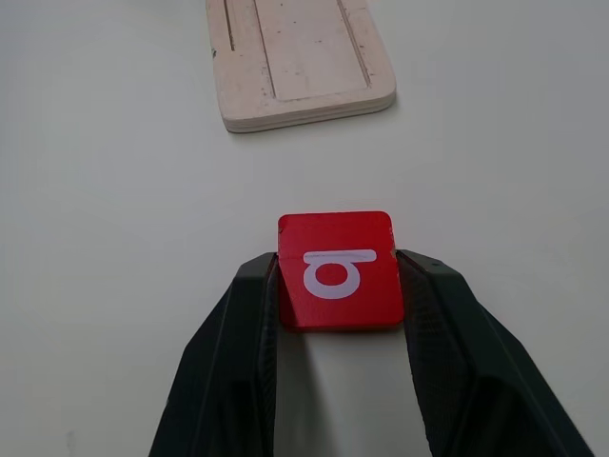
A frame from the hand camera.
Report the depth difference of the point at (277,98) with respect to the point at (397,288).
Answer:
About 3.0 cm.
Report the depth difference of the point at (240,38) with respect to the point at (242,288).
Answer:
About 5.6 cm.
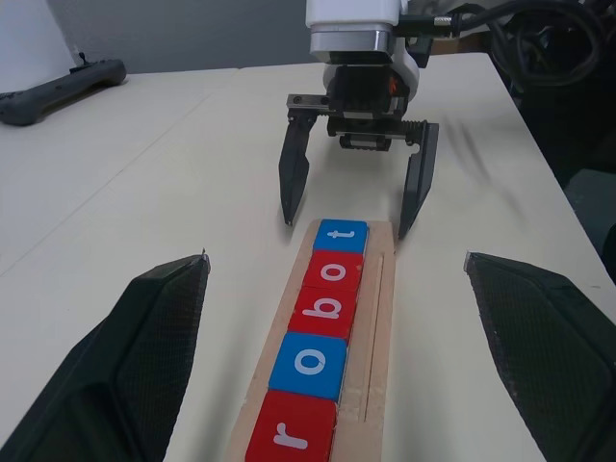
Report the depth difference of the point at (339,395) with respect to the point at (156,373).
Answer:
About 9.3 cm.
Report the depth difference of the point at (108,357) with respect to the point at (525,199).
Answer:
About -22.8 cm.
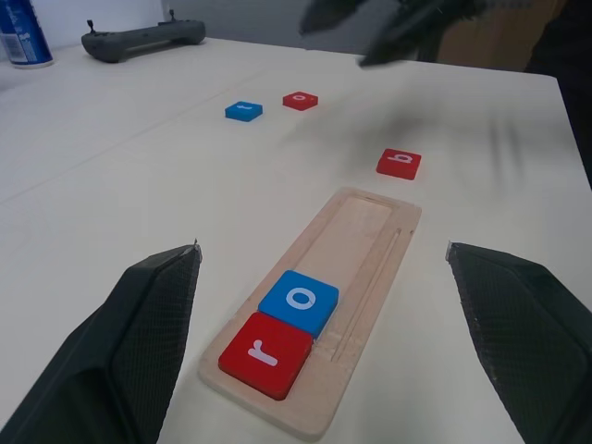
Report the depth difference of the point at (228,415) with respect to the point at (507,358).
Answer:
About 7.2 cm.
